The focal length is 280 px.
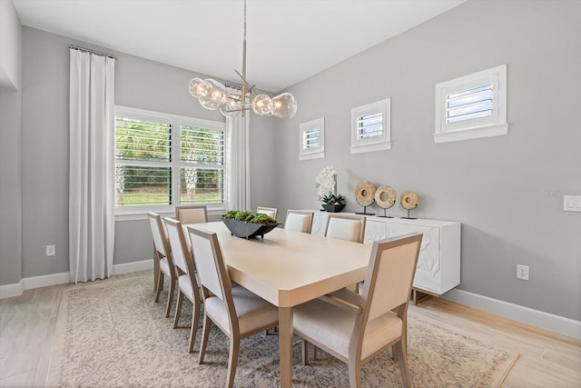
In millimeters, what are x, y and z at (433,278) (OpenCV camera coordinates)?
(1333, 787, 2602)

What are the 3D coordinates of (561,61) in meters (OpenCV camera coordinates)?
(2.15, -1.05, 2.21)

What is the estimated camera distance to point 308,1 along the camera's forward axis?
275 cm

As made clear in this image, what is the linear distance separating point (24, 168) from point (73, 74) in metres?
1.25

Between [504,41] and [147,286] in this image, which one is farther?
[147,286]

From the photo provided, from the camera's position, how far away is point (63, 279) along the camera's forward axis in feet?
11.1

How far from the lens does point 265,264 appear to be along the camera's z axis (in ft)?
5.23

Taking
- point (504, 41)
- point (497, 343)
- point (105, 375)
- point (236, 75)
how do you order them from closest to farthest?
point (105, 375)
point (497, 343)
point (504, 41)
point (236, 75)

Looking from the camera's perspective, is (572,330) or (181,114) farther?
(181,114)

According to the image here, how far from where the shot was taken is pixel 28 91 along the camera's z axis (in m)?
3.19

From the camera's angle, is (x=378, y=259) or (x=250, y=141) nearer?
(x=378, y=259)

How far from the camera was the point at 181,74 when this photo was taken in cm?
426

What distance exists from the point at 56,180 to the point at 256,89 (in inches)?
130

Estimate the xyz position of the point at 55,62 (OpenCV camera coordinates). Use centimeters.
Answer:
(-281, -157, 334)

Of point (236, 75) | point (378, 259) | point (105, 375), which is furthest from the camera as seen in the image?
point (236, 75)

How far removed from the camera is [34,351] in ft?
6.53

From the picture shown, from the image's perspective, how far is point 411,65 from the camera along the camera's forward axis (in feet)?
10.5

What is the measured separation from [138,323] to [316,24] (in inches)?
138

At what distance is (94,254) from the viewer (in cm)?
351

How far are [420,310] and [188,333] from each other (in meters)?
2.12

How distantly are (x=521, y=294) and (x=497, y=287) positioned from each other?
172mm

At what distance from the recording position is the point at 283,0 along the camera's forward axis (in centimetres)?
273

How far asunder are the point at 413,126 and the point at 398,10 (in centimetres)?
120
